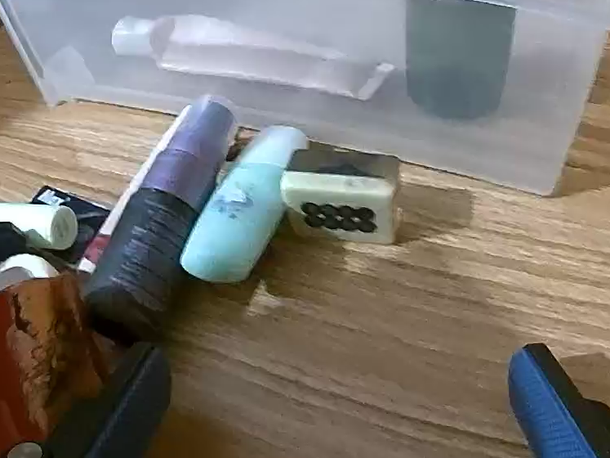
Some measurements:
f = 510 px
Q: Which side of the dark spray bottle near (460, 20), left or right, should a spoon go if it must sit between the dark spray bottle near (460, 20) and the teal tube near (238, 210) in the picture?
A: left
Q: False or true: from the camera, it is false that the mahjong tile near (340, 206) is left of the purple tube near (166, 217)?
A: true
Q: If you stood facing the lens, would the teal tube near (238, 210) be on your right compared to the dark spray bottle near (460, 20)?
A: yes
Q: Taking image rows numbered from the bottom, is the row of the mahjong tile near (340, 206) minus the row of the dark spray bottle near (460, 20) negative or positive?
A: negative
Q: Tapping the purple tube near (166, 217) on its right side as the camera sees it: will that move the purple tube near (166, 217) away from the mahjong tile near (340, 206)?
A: yes
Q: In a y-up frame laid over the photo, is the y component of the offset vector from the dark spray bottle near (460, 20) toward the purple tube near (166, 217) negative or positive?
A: negative
